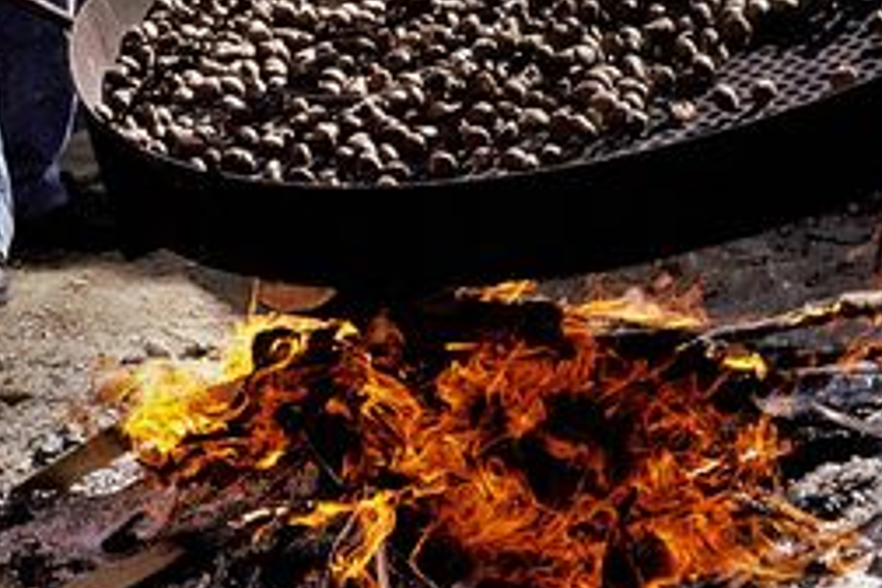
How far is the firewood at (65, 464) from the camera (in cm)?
594.5
